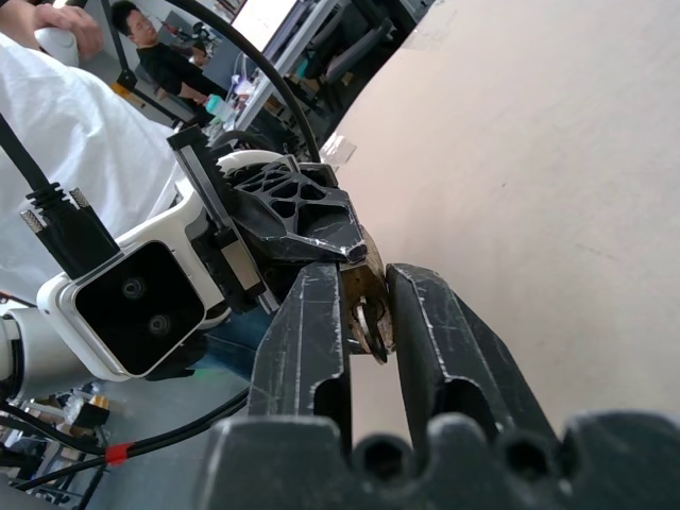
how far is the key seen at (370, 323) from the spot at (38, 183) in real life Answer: About 0.111 meters.
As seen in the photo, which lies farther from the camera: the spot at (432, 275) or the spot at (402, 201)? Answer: The spot at (402, 201).
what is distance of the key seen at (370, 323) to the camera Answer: About 0.103 meters.
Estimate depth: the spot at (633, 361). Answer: About 0.163 meters.
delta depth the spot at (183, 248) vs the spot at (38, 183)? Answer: About 0.026 meters.
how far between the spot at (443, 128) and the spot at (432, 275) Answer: About 0.322 meters.
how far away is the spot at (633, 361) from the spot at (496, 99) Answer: About 0.236 meters.
